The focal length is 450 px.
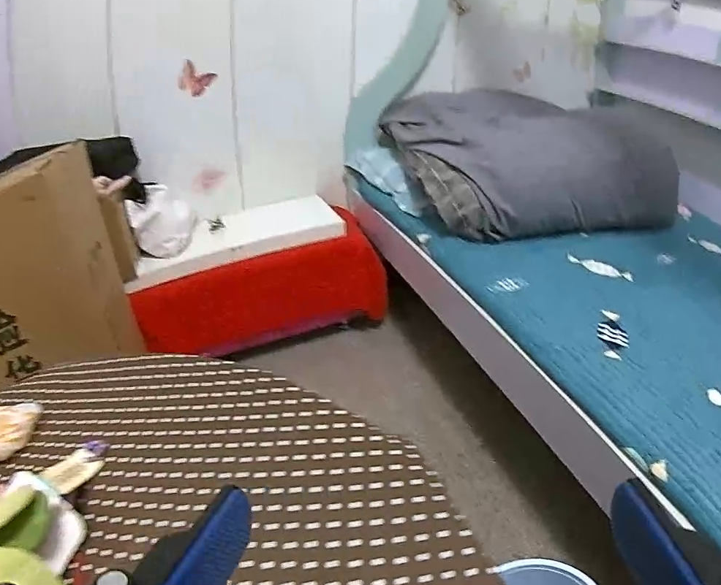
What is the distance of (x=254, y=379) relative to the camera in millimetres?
327

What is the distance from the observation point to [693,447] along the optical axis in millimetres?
522

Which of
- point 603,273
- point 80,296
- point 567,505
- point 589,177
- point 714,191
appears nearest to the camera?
point 80,296

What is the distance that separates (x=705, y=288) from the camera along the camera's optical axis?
0.927 meters

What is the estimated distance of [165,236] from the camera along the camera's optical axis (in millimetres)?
1260

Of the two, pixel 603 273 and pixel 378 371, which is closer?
pixel 603 273

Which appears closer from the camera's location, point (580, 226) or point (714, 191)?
point (580, 226)

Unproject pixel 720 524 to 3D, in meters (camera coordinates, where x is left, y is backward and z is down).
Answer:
(-0.485, -0.402, 0.303)

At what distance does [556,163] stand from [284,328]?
0.941 meters

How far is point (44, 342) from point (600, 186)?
1435 millimetres

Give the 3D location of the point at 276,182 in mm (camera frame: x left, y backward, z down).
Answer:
(306, -1558, -394)

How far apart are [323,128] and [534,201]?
79.7 cm

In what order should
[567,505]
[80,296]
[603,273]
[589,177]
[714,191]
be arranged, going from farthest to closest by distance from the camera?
[714,191] → [589,177] → [603,273] → [567,505] → [80,296]

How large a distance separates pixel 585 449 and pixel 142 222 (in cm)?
126.3

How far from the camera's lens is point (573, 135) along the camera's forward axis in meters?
1.145

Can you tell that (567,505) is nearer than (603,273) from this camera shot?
Yes

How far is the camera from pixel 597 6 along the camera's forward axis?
1.513 metres

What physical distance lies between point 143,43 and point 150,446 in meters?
1.379

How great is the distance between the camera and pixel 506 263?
3.417 feet

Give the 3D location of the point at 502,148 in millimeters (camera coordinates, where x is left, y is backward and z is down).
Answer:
(-360, -1106, -391)

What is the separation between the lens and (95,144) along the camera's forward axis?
1124 millimetres

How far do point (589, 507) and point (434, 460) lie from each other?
41.2cm

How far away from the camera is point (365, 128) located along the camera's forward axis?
1537mm
